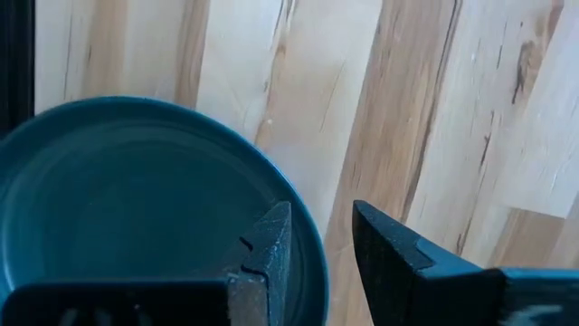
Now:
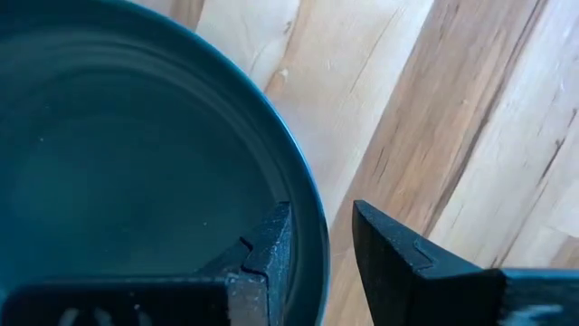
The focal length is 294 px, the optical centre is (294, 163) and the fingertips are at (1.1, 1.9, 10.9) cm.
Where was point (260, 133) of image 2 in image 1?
[258, 171]
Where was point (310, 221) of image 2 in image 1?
[307, 235]
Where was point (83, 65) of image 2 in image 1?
[116, 142]
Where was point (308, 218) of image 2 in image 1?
[306, 230]
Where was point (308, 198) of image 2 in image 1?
[301, 217]
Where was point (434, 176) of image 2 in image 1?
[399, 178]
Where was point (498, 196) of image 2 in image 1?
[450, 186]
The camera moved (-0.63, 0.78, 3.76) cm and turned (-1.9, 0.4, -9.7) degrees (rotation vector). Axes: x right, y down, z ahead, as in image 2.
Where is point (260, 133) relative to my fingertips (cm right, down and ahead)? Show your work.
Same point in image 1: (258, 171)
Lens distortion: small
Without the rotation = (258, 171) rotated by (1.9, -0.4, 9.7) degrees = (256, 155)
Shift in y = 155 - 133 = 22 px
Pixels from centre = 155 - 163 = -8 px
Depth = (focal length * move down - pixels from centre * move ahead) / shift = (294 * 0.78 - (-8) * 3.76) / 22 = (229.32 - (-30.08)) / 22 = 259.4 / 22 = 11.8 cm
Right of the camera = (x - centre x) * depth / focal length = (260 - 294) * 11.8 / 294 = -1.4 cm
Down from the camera = (y - centre y) * depth / focal length = (133 - 163) * 11.8 / 294 = -1.2 cm
Offset = (right, down, depth) - fingertips = (-1.4, -1.2, 11.8) - (1.1, 1.9, 10.9) = (-2.5, -3.1, 0.9) cm
Is that point where the fingertips would close? no
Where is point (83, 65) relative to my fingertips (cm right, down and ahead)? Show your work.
Same point in image 1: (116, 142)
Lens distortion: small
Without the rotation = (116, 142) rotated by (1.9, -0.4, 9.7) degrees = (119, 102)
Shift in y = 102 - 65 = 37 px
Pixels from centre = 102 - 163 = -61 px
Depth = (focal length * move down - pixels from centre * move ahead) / shift = (294 * 0.78 - (-61) * 3.76) / 37 = (229.32 - (-229.36)) / 37 = 458.68 / 37 = 12.4 cm
Right of the camera = (x - centre x) * depth / focal length = (83 - 294) * 12.4 / 294 = -8.9 cm
Down from the camera = (y - centre y) * depth / focal length = (65 - 163) * 12.4 / 294 = -4.1 cm
Offset = (right, down, depth) - fingertips = (-8.9, -4.1, 12.4) - (1.1, 1.9, 10.9) = (-10.0, -6.0, 1.5) cm
Is that point where the fingertips would close? no
